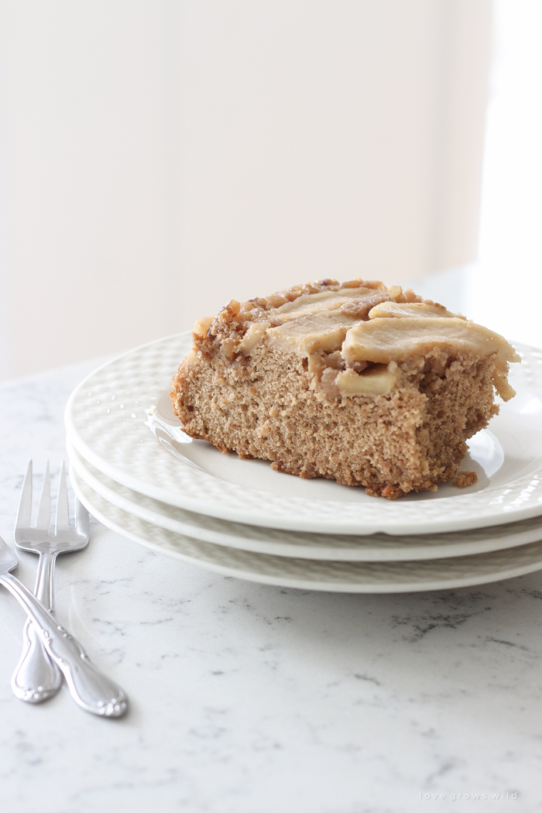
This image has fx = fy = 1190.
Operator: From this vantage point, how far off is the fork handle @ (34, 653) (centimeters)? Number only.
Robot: 38.5
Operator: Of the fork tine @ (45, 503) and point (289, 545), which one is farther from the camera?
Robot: fork tine @ (45, 503)
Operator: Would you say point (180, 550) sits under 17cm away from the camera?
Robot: No
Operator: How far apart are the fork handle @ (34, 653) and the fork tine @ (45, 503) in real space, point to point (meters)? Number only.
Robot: 0.093
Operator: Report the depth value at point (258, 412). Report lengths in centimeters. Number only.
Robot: 50.7
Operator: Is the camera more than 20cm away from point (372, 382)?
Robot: Yes
